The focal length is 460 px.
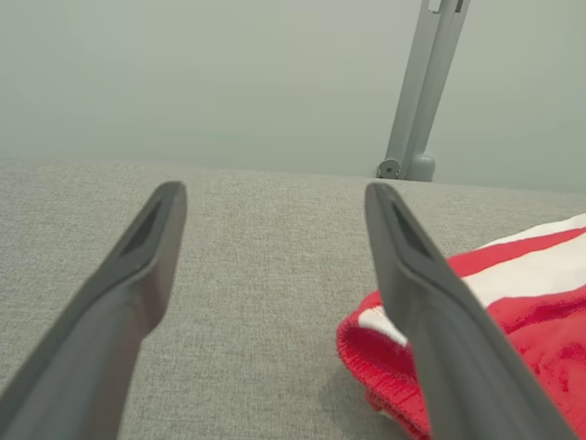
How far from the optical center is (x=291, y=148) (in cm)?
69.6

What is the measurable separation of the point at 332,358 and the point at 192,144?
20.23 inches

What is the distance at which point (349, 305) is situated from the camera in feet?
0.857

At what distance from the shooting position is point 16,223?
0.948ft

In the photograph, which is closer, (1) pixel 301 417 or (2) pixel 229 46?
(1) pixel 301 417

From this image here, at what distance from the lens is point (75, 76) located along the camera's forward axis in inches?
23.75

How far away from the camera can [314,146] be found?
2.287 feet

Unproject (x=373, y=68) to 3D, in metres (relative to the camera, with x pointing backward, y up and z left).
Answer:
(-0.634, 0.217, -0.115)

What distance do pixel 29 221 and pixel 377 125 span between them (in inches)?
20.42

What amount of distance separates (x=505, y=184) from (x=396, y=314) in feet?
2.509

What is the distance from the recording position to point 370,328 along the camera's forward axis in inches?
7.23

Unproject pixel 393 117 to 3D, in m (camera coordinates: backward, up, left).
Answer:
(-0.681, 0.156, -0.152)

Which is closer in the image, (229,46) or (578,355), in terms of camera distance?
(578,355)

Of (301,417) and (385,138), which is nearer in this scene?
(301,417)

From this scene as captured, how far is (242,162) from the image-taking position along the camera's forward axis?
27.62 inches

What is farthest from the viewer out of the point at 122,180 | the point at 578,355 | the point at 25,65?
the point at 25,65

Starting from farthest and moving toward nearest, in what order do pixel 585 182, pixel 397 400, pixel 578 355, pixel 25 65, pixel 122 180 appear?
1. pixel 585 182
2. pixel 25 65
3. pixel 122 180
4. pixel 578 355
5. pixel 397 400

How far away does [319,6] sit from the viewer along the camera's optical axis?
579mm

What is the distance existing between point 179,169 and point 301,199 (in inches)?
4.34

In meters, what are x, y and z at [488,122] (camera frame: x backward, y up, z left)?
(-0.707, 0.152, -0.301)

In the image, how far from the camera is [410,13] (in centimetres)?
59.5

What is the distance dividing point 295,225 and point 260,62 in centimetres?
37.3

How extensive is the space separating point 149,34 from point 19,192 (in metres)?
0.349
